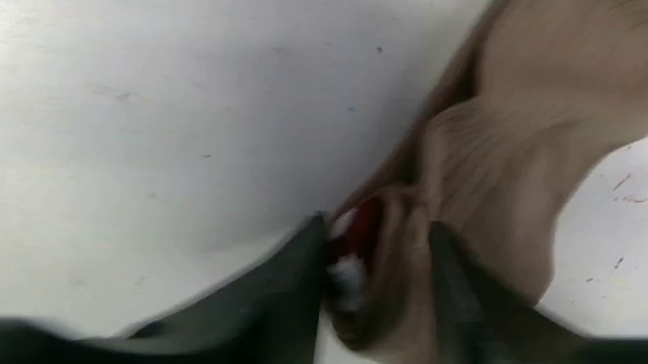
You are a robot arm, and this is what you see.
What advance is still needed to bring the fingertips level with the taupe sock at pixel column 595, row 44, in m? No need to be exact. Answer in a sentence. To be level with the taupe sock at pixel column 595, row 44, the gripper must still advance 0.05 m.
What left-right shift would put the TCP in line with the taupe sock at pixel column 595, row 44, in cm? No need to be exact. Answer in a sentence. The left/right gap between the gripper fingers and the taupe sock at pixel column 595, row 44 measures 6 cm right.
